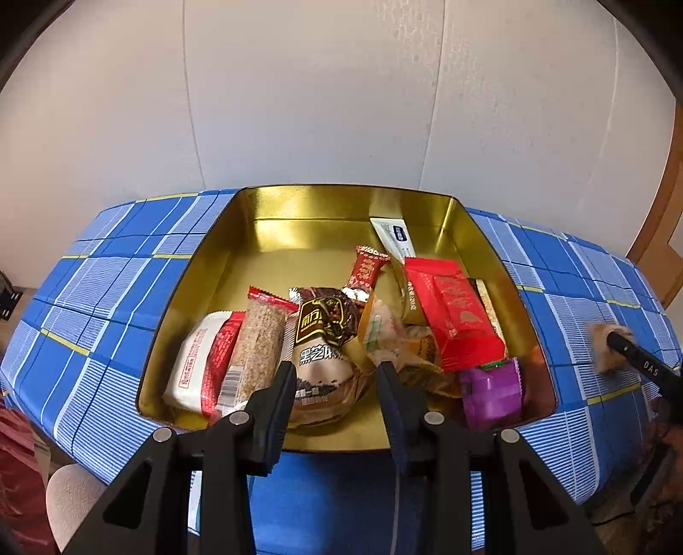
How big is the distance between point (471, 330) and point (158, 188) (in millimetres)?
569

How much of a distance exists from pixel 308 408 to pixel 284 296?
0.393ft

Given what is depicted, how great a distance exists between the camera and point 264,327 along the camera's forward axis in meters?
0.182

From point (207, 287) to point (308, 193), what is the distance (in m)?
0.165

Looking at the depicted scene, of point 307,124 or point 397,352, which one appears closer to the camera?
point 397,352

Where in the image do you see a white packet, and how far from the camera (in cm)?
[190, 363], 16.4 cm

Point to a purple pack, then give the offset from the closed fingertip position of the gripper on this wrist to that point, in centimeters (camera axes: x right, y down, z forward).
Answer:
[495, 393], offset (10.9, 3.0, 1.7)

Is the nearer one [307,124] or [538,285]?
[538,285]

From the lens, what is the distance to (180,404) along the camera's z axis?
0.151m

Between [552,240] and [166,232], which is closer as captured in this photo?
[166,232]

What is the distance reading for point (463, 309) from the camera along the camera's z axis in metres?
0.184

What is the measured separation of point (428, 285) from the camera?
0.210 meters

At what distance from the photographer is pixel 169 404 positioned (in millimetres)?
151

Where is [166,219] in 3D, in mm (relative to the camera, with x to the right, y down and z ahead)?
(-272, -126, 343)

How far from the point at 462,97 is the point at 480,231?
0.790ft

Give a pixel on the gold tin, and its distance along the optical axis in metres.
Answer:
(307, 239), 0.302 metres

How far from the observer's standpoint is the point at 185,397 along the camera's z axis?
15.0 cm

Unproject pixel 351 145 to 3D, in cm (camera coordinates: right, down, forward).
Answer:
(2.2, -24.1, 36.5)

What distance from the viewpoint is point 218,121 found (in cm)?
32.7

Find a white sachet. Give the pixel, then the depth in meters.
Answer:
(395, 237), 0.293 meters

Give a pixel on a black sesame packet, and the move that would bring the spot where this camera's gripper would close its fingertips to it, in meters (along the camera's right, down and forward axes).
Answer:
(325,346), offset (-0.007, -0.004, 0.035)

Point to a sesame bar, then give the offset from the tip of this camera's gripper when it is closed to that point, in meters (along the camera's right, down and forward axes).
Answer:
(261, 342), offset (-0.052, -0.005, 0.043)

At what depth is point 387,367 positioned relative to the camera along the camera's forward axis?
0.109m
